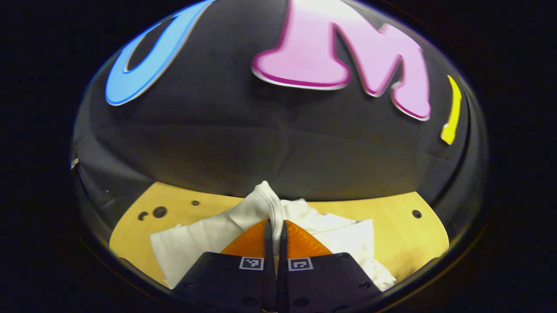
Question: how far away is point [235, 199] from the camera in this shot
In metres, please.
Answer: 0.358 metres or so.

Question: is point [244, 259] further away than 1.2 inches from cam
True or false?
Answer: true

